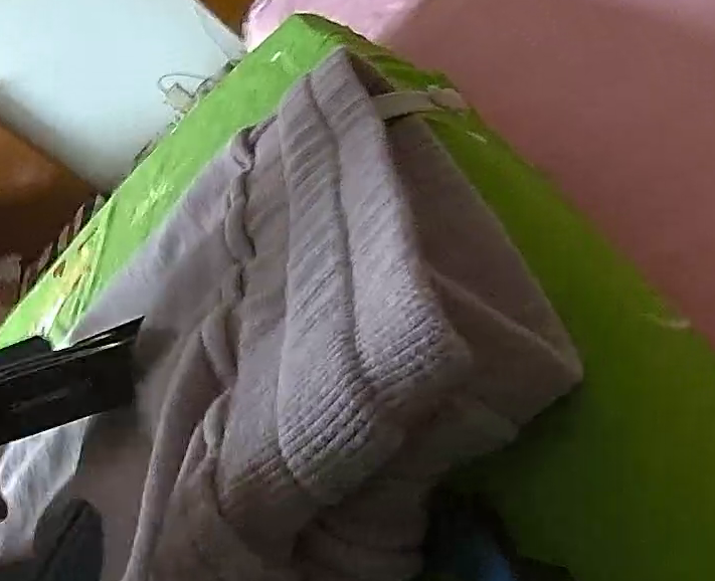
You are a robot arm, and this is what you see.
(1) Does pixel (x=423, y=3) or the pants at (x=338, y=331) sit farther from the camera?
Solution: pixel (x=423, y=3)
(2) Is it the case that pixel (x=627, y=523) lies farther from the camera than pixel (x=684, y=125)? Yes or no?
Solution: no
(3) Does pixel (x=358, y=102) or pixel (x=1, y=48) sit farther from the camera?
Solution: pixel (x=1, y=48)
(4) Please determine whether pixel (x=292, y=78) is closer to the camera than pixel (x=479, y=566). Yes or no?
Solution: no
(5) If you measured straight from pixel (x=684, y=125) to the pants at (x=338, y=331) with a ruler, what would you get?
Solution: 0.254 m
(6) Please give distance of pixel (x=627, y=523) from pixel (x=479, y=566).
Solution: 0.033 m
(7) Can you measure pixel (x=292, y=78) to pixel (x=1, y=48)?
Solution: 1.420 m
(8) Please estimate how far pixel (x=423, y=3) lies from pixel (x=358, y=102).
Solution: 0.488 m
